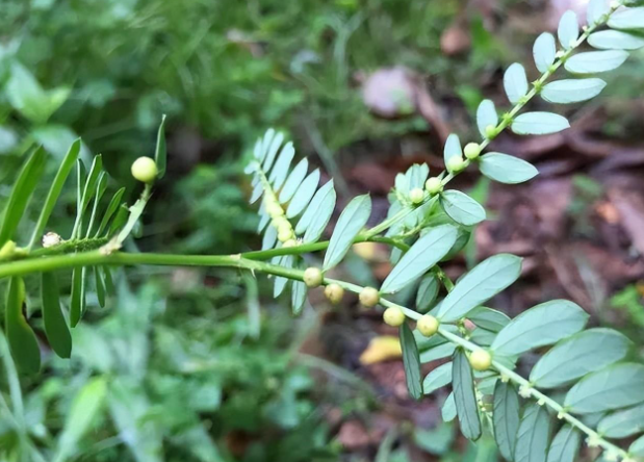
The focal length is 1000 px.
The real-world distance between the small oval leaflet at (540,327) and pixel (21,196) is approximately 3.0 inches.
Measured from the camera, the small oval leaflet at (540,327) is 5.0 inches away.
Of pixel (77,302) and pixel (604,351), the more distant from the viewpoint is pixel (77,302).
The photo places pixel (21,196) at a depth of 5.7 inches.
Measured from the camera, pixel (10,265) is 5.2 inches away.
